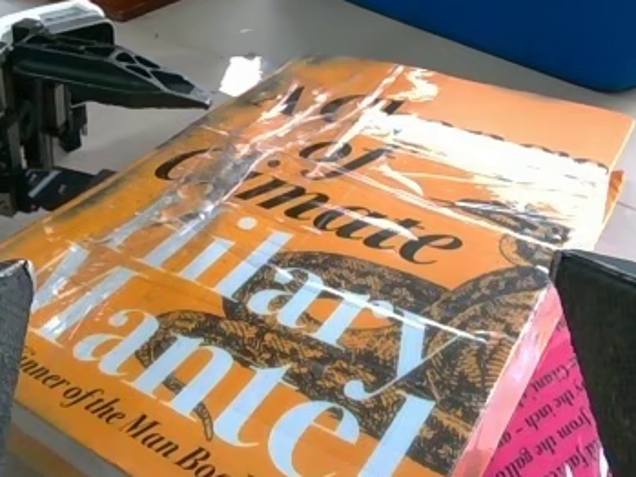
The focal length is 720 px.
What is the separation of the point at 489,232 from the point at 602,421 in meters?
0.119

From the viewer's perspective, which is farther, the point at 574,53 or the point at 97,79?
the point at 574,53

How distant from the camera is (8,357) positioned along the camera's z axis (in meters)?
0.088

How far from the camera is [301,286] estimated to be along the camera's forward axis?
0.618ft

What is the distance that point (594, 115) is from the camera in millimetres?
270

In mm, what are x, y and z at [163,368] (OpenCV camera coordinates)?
(-35, 30, 163)

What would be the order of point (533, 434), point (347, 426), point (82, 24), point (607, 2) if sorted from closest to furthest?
point (347, 426) < point (533, 434) < point (82, 24) < point (607, 2)

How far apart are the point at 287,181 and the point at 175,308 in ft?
0.219

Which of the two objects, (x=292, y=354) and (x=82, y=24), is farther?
(x=82, y=24)

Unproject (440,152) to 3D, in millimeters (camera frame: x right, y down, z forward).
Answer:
(40, -29, 246)

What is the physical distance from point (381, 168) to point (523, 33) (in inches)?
9.14

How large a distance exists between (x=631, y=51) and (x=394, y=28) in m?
0.149

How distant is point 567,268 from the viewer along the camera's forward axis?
4.02 inches

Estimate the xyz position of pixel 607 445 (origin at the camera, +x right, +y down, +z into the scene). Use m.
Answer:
(0.035, 0.025, 0.093)

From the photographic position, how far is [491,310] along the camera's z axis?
0.601 ft

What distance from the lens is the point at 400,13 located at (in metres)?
0.481

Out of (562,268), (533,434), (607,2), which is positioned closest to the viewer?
(562,268)

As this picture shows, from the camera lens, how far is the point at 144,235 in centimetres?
20.5

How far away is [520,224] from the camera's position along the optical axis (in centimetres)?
21.3

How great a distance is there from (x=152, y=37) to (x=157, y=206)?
280 millimetres

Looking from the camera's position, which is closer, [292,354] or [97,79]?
[292,354]

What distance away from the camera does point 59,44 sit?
9.37 inches

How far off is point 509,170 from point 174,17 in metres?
0.332
